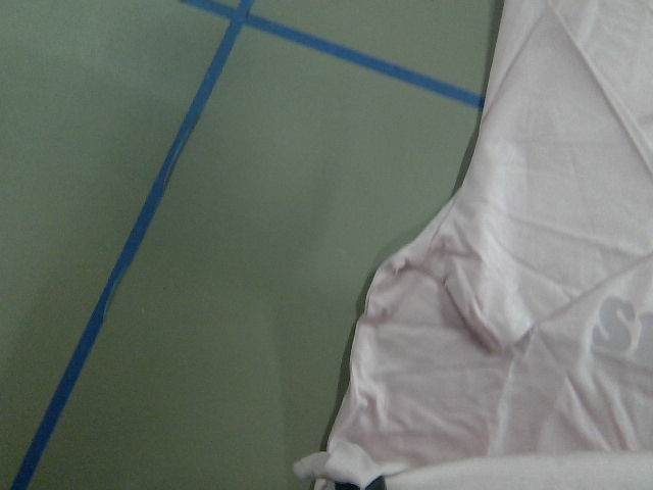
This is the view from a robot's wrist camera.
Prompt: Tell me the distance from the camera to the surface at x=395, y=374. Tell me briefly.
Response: I'd estimate 31.5 centimetres.

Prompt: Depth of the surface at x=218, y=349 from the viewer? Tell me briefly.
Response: About 32.3 centimetres.

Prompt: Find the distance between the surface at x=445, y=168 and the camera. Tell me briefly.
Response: Maybe 34.8 centimetres.

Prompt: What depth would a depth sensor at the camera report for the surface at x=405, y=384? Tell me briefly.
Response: About 31.3 centimetres.

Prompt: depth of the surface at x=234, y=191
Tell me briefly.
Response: Approximately 34.9 centimetres.

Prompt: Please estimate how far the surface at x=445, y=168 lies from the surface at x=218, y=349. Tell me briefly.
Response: About 20.6 centimetres, straight-line.

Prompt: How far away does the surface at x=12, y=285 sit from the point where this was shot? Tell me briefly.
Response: Its depth is about 33.7 centimetres.

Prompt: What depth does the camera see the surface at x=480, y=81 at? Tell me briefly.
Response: 36.4 centimetres.

